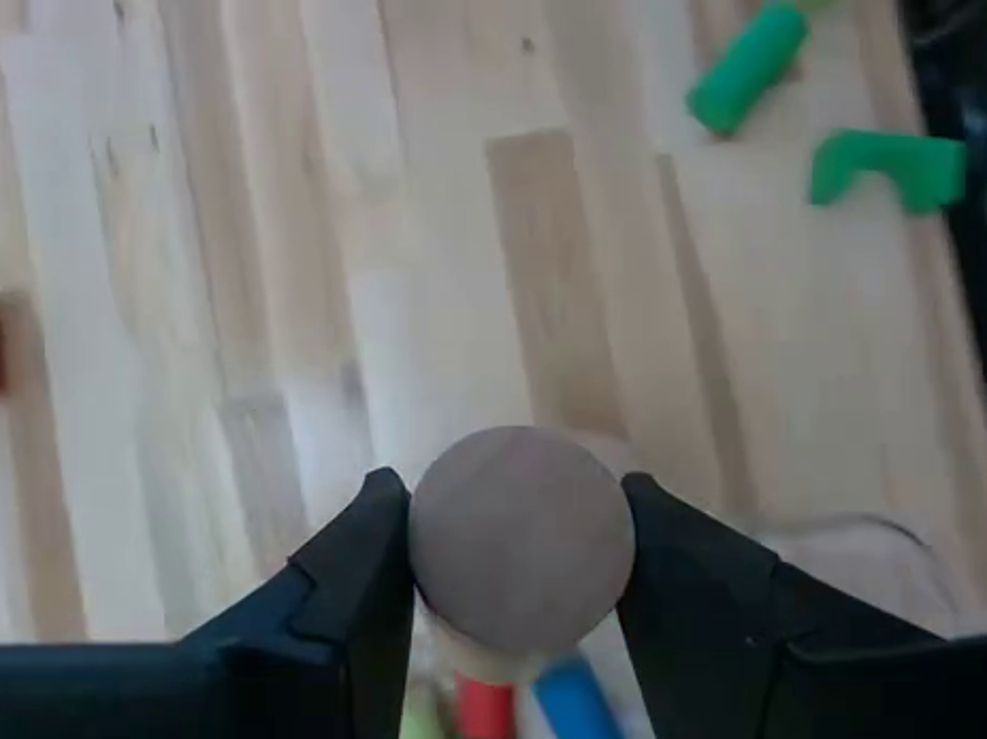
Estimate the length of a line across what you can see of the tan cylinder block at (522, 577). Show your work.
Physical span: about 3.1 cm
Opposite edges: (522, 427), (522, 659)
Span in the image = 659 - 427 = 232 px
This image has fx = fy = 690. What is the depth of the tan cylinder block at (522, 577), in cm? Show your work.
Distance from the camera = focal length * physical span / span in the image = 690 * 3.1 / 232 = 9.2 cm
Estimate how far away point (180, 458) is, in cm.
37.7
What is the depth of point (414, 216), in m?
0.38
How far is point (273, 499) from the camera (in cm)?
37.4
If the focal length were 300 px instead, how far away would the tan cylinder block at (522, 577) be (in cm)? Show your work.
Distance from the camera = focal length * physical span / span in the image = 300 * 3.1 / 232 = 4.0 cm
